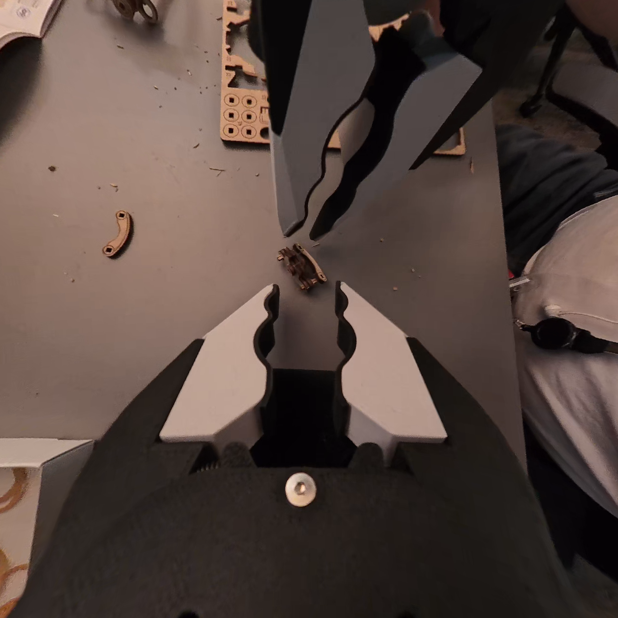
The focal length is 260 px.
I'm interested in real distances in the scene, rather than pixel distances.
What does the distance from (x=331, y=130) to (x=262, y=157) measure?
0.099 m

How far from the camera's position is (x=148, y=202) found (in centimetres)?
16.8

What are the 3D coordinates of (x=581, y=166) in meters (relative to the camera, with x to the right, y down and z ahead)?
(0.352, -0.184, 0.335)

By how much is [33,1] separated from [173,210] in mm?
182

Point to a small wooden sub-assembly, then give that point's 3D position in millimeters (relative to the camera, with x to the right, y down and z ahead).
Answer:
(302,267), at (-4, -26, 165)

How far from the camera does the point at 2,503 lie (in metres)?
0.132

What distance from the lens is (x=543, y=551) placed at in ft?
0.149

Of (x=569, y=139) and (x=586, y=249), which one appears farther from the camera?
(x=569, y=139)

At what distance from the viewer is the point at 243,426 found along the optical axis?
0.223 feet

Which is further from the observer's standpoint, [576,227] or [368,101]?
[576,227]

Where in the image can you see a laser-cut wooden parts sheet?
(240,113)

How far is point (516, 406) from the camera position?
6.66 inches

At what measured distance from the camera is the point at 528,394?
25.9 centimetres

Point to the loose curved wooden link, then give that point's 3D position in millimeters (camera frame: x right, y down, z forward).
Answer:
(124, 234), at (-114, -46, 160)

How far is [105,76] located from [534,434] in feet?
1.664

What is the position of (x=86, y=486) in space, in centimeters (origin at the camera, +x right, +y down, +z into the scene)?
(-4.7, 3.7, 5.4)

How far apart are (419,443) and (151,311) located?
0.158 meters

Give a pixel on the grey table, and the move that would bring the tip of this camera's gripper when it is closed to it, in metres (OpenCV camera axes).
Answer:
[187,301], offset (-0.075, 0.009, 0.008)

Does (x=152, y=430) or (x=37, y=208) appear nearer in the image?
(x=152, y=430)

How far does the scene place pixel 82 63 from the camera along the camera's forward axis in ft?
0.592

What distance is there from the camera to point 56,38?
182 mm
